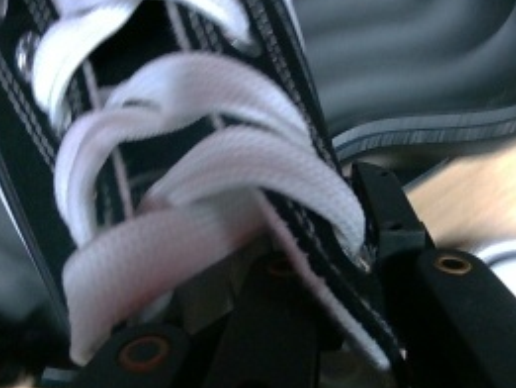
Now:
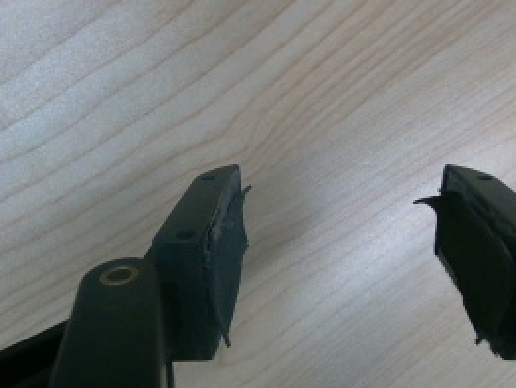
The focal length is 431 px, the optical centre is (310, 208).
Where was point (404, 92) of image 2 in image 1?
out of view
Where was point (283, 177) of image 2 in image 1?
out of view
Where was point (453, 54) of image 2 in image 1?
out of view
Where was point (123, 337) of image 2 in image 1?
on the gripper
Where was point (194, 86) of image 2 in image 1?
out of view
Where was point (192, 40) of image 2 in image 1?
out of view
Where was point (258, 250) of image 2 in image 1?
out of view
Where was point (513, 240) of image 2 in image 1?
on the gripper
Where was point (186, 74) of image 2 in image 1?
out of view
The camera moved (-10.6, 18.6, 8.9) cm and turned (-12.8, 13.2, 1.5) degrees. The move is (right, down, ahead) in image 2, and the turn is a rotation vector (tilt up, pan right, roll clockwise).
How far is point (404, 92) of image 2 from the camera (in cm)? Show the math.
Same point in image 1: out of view, so can't triangulate
Estimated depth ≈ 16.1 cm
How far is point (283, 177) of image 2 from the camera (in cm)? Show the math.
Same point in image 1: out of view, so can't triangulate
Estimated depth ≈ 15.0 cm
